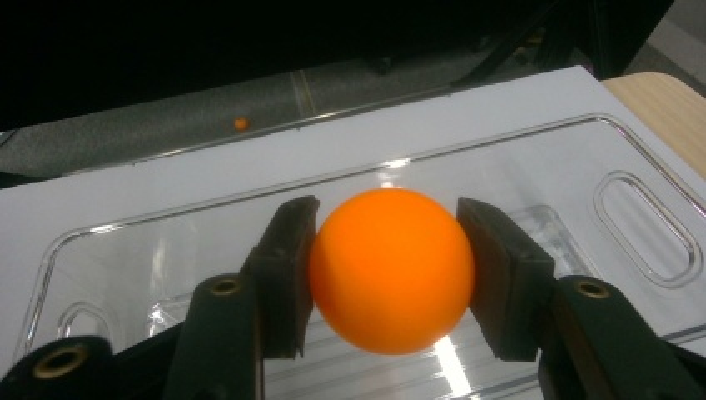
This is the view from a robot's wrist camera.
At what distance from the camera does the surface at column 460, row 359 appear? Measure in centimeters.
roughly 18.0 cm
Find the distance between the surface at column 273, row 315 and the camera. Measure in centimeters.
roughly 7.2 cm
Any idea how far the surface at column 273, row 315 is from the surface at column 119, row 92? Measure in centimeters.
roughly 129.5 cm
From this vantage point, how far off is the surface at column 119, row 92? Measure in centimeters.
roughly 110.2 cm
Could you figure out which of the surface at column 210, row 79 and the surface at column 686, row 42 is farther away?
the surface at column 686, row 42
Let me know how far beyond the surface at column 368, row 365 the surface at column 378, row 89 sits along the viewing direction. Measure in centimeters.
roughly 112.3 cm
How far would I have to move to get from the surface at column 378, row 89 to the surface at column 210, row 79 in a straight line? Measure in centimeters.
roughly 57.3 cm
